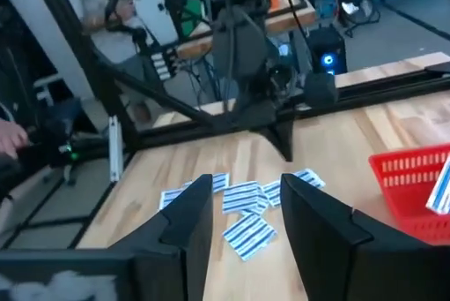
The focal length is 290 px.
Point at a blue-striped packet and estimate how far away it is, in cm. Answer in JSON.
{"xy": [249, 235], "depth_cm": 41.0}
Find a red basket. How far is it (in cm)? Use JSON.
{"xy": [406, 169], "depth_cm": 38.2}
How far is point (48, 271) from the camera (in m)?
0.035
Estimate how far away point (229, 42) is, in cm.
32.2
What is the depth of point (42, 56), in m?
3.114
